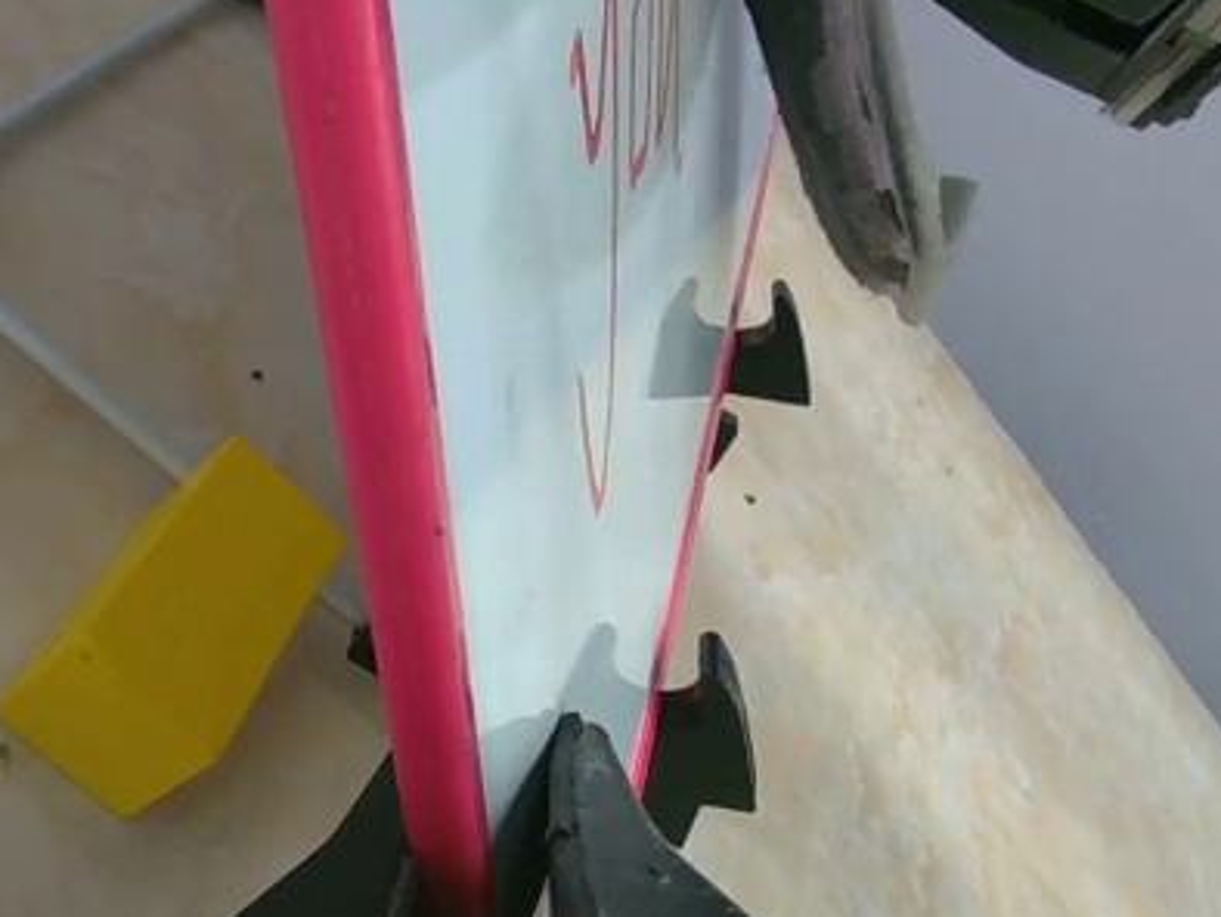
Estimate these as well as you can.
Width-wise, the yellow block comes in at 27 millimeters.
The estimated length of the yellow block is 57 millimeters.
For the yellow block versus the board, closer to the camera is the board.
